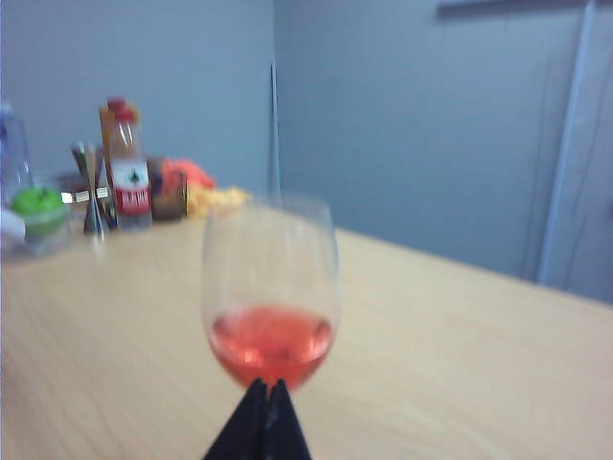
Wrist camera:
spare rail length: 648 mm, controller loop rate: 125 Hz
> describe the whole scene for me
A clear glass holding some red liquid stands on a light wood-coloured table, with a dark gripper tip at the bottom of the frame. At the back left there's a bottle with a red label, a metal hourglass-shaped piece, something bright green in a clear container, and some red and yellow items. Plain blue-grey walls or panels fill the background, and the image is blurry.
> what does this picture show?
A blurry view of a clear glass with red liquid on a light table, with a dark pointed gripper in front and assorted items behind.
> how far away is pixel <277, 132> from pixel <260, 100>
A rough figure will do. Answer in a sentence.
The vector from pixel <260, 100> to pixel <277, 132> has a length of 0.2 metres.
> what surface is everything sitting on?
A light wood-coloured tabletop.
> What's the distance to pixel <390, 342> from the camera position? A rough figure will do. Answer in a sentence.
Pixel <390, 342> is at a depth of 0.5 metres.
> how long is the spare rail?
648 mm
